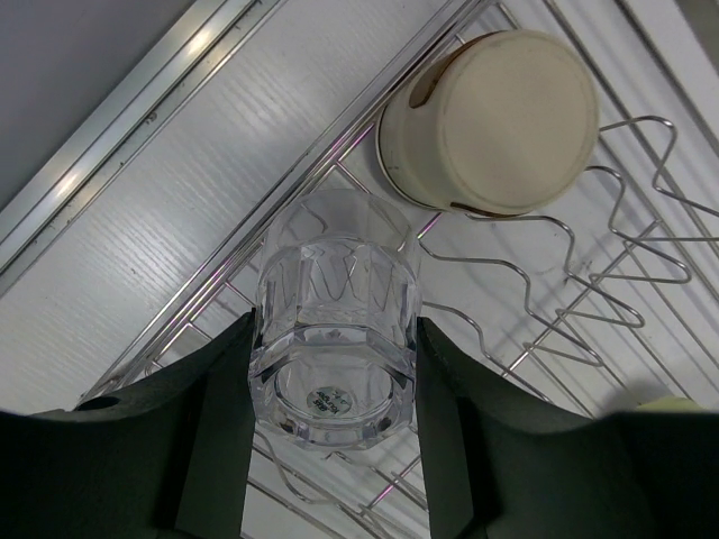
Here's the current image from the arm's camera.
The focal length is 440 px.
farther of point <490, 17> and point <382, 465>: Point <382, 465>.
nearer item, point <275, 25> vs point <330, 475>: Point <275, 25>.
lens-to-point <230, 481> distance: 11cm.
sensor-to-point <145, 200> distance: 25cm.
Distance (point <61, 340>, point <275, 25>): 22cm.
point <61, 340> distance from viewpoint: 26cm.
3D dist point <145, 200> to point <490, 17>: 22cm.
